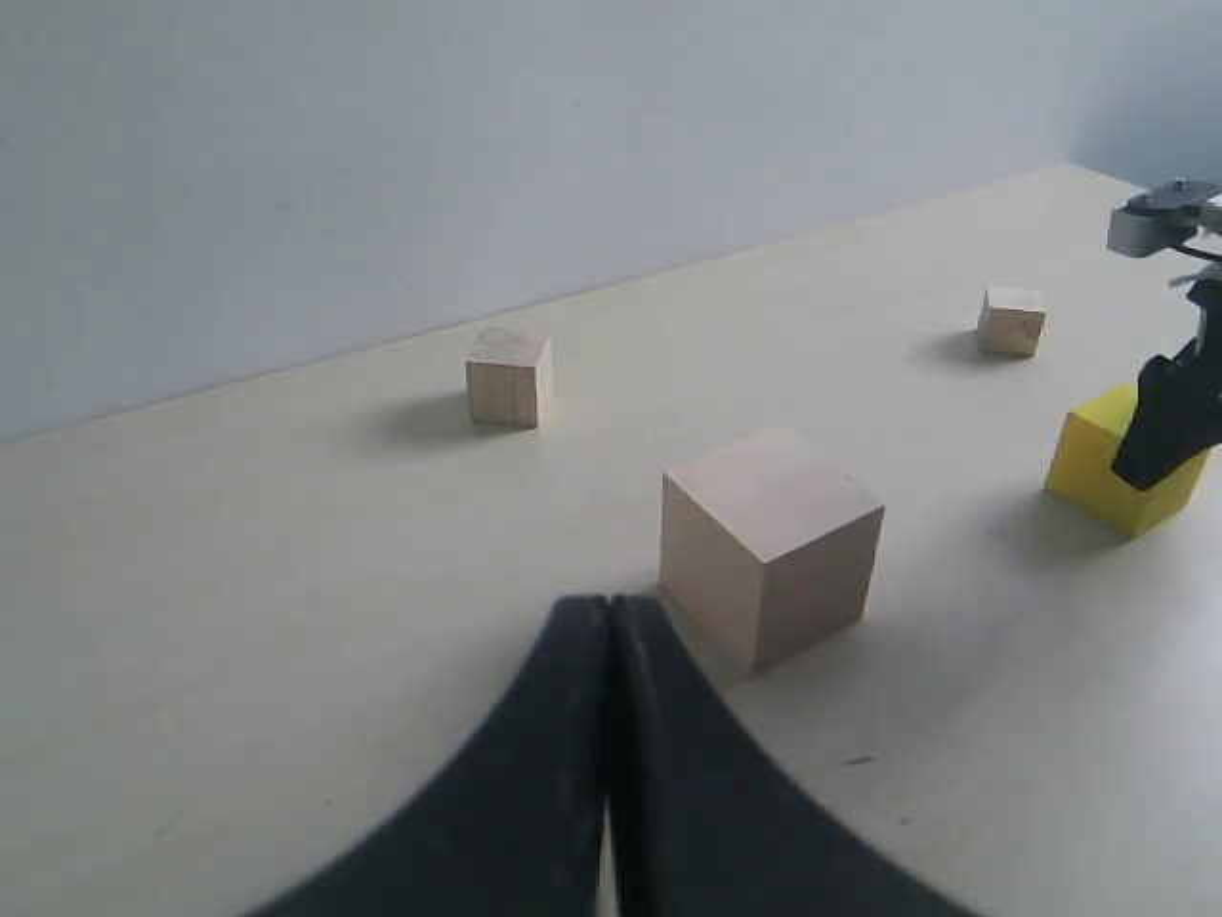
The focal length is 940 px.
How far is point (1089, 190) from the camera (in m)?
1.02
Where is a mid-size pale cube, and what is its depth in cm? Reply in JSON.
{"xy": [770, 533], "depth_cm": 44.6}
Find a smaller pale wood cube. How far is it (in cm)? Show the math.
Position in the image: (506, 362)
Edge pixels: (508, 331), (508, 425)
Size in pixels = 425 - 331 = 94 px
True size ≈ 6.6 cm
Distance from the camera = focal length * true size / size in pixels = 940 * 6.6 / 94 = 66.0 cm
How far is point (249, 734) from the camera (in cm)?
44.9
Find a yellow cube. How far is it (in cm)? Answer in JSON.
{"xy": [1083, 478], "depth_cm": 57.5}
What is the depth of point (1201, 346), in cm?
46.8
